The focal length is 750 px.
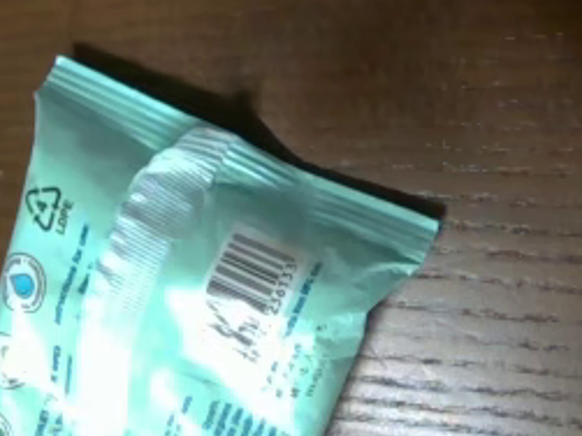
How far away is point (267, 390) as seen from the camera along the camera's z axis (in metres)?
0.143

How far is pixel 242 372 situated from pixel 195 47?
6.5 cm

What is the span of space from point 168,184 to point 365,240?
0.129 feet

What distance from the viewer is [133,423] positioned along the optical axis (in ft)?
0.497

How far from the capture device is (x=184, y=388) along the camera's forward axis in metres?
0.146

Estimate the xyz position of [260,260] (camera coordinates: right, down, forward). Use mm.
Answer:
(-6, 8, 140)

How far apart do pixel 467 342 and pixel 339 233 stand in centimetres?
3.3

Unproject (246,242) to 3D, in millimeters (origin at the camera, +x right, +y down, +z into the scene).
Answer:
(-8, 5, 141)

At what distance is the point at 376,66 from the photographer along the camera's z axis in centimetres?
14.1

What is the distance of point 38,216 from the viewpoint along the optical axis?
0.502ft

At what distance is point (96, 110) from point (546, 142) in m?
0.088

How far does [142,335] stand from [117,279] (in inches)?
0.47

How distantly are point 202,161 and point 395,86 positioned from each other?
0.128 feet

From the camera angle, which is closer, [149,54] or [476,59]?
[476,59]

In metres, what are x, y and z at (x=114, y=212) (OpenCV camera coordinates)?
(-0.035, -0.001, 0.148)

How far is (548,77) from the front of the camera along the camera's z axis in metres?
0.131

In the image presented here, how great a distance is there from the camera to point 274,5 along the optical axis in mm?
145

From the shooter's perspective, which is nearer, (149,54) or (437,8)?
(437,8)

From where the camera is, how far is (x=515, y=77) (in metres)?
0.133

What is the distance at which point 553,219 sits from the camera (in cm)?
13.6

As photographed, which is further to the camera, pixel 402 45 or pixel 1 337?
pixel 1 337
